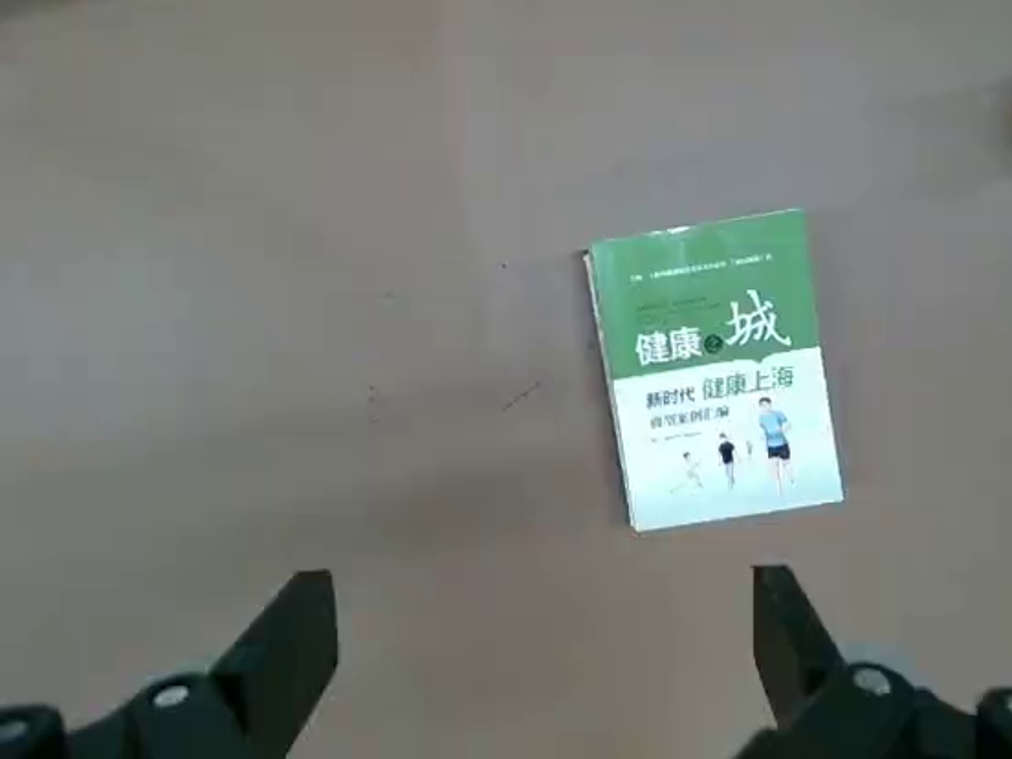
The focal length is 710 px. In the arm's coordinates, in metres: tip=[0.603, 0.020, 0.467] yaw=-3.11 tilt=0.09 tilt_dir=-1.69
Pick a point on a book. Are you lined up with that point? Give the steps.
Book: at (706, 319)
Spot straight below the gripper: (574, 372)
Error right in the picture ≈ 0.108 m
Error up in the picture ≈ 0.045 m
Picture right, in the arm's axes = (cos(yaw), sin(yaw)) = (cos(-3.11), sin(-3.11)) = (-1.000, -0.032)
Picture up, in the arm's axes = (-sin(yaw), cos(yaw)) = (0.032, -1.000)
Move = error right × picture right + error up × picture up = 0.108 × (-1.000, -0.032) + 0.045 × (0.032, -1.000) = (-0.107, -0.048) m
New position = tip + move = (0.603, 0.020) + (-0.107, -0.048) = (0.496, -0.028) m
Length of the move = √((-0.107)² + (-0.048)²) = 0.117 m
Lined up (within 0.02 m)? 0.117 ≥ 0.02, so no
